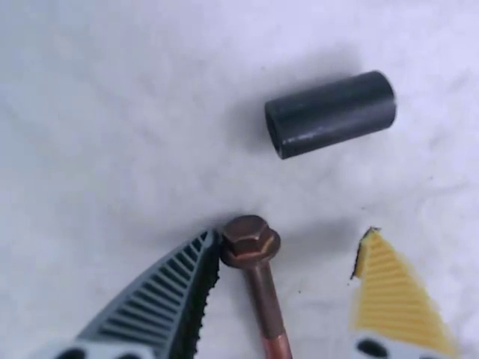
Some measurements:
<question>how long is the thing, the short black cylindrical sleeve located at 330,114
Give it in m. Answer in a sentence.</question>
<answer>It's 0.041m long.</answer>
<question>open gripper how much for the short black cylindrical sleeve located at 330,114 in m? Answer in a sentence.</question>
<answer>It's about 0.019m across.</answer>
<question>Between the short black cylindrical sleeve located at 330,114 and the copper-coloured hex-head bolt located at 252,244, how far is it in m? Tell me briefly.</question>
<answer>~0.051m</answer>
